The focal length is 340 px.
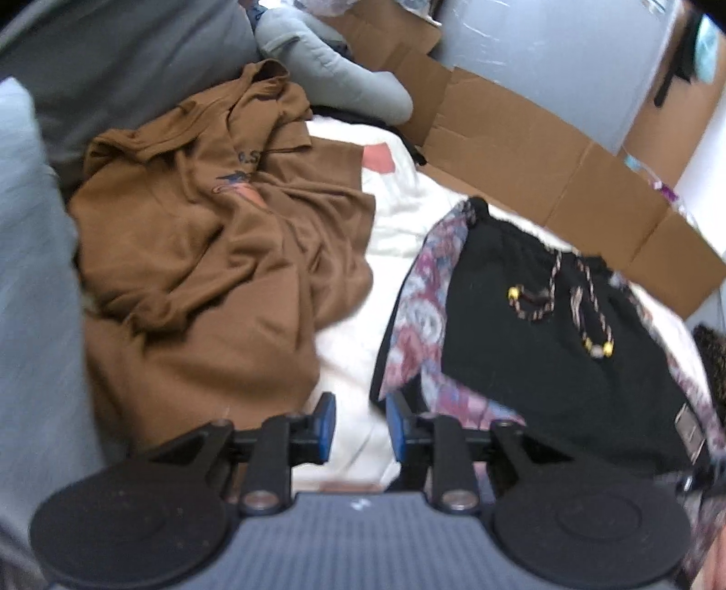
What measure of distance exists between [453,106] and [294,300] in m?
0.550

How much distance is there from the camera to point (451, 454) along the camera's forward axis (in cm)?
7.4

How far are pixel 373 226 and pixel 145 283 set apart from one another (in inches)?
8.97

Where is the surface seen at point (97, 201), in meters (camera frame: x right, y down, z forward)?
(-0.248, -0.094, 0.239)

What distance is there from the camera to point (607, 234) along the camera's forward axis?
0.537 metres

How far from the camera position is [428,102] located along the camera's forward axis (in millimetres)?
579

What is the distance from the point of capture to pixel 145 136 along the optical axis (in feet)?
0.869

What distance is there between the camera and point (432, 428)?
92mm

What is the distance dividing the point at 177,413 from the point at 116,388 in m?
0.036

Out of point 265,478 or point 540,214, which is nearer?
point 265,478

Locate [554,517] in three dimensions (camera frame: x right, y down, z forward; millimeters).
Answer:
(36, 41, 46)

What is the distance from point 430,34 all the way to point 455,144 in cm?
23.0

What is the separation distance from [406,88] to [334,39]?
170mm

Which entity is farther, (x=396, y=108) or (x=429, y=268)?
(x=396, y=108)

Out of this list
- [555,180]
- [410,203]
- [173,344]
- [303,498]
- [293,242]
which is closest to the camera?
[303,498]

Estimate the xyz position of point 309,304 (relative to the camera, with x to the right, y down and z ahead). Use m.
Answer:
(-0.035, 0.006, 0.221)

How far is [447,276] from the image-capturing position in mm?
324

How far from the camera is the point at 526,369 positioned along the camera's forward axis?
0.274m

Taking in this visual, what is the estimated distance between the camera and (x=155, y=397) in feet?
0.432

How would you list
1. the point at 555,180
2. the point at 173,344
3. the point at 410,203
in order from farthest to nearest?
the point at 555,180 → the point at 410,203 → the point at 173,344

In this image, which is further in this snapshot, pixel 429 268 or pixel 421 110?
pixel 421 110

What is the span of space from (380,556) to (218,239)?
0.824ft

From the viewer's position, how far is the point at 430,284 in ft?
0.945
